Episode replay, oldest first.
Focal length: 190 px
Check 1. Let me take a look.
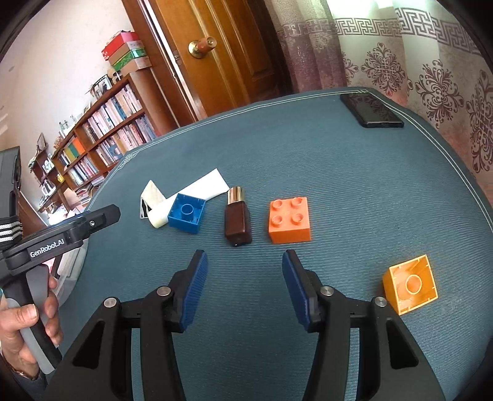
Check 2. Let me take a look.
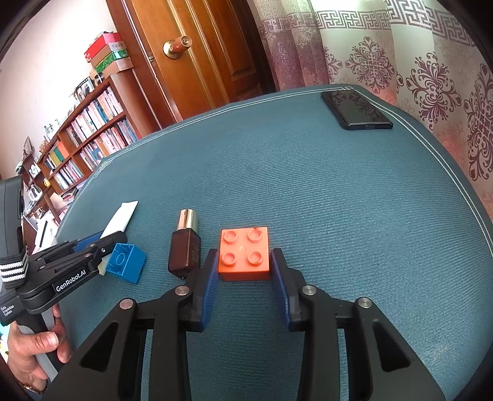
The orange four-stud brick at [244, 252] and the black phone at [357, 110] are 26.6 cm apart.
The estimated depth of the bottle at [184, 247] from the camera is 13.6 cm.
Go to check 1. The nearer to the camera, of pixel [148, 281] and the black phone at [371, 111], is pixel [148, 281].
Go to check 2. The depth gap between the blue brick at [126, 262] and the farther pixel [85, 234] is 9.6 cm.
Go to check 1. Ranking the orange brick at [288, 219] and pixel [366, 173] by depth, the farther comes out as pixel [366, 173].
